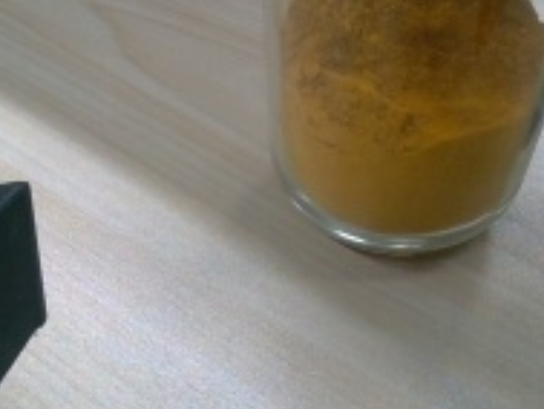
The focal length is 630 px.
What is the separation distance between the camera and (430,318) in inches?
6.22

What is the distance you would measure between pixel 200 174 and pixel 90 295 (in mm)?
49

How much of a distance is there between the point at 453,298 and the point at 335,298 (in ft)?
0.099

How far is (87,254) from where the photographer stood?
0.569 ft

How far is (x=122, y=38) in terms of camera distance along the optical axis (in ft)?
0.788

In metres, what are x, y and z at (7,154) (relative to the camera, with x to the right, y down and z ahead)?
(-0.084, -0.016, 0.200)

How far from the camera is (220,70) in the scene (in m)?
0.225

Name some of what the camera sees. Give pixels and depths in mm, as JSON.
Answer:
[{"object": "spice jar", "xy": [413, 102], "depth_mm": 130}]

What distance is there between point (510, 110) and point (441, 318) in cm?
5.5

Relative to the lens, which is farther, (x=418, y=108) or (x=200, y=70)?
(x=200, y=70)

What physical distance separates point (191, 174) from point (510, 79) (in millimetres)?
100

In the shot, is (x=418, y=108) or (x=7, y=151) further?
(x=7, y=151)

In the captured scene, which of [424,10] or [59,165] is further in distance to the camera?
[59,165]

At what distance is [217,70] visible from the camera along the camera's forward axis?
22.5cm

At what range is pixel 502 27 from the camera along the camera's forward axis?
0.117 m

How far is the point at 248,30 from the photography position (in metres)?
0.242

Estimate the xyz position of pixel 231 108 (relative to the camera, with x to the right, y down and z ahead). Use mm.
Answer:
(-14, -33, 212)

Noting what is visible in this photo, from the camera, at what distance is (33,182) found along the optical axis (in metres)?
0.192
